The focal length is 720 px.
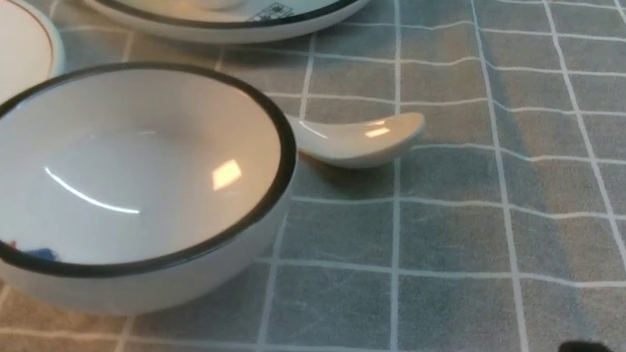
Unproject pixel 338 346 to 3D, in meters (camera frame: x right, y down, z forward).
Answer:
(0.009, 0.062, 0.261)

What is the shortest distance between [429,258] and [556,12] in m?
0.226

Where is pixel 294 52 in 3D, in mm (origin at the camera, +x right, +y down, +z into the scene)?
(-10, -68, 406)

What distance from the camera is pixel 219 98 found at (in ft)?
0.960

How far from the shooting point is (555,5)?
1.465 feet

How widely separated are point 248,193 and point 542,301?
122 mm

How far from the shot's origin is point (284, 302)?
0.906 feet

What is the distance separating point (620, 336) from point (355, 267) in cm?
10.6

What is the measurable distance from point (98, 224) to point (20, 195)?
0.090 ft

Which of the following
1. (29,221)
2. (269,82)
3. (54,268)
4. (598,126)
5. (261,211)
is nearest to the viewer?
(54,268)

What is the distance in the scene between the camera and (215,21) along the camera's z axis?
1.372 ft

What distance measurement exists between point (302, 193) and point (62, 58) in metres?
0.146

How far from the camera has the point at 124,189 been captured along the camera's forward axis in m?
0.289

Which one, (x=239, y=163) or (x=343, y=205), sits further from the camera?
(x=343, y=205)

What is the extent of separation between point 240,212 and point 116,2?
205 millimetres

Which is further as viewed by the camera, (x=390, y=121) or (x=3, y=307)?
(x=390, y=121)

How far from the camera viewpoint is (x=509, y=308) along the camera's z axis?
10.75 inches

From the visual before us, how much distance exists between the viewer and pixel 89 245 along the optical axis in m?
0.267

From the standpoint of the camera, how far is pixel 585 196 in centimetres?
32.0

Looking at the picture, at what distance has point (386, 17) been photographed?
0.434 meters

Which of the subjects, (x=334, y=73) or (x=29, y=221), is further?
(x=334, y=73)

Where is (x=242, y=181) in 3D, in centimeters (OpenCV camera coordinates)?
(-2.6, 0.2, 27.4)

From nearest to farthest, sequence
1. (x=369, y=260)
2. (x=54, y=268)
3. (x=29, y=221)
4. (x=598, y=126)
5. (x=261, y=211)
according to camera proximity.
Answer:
(x=54, y=268) < (x=261, y=211) < (x=29, y=221) < (x=369, y=260) < (x=598, y=126)
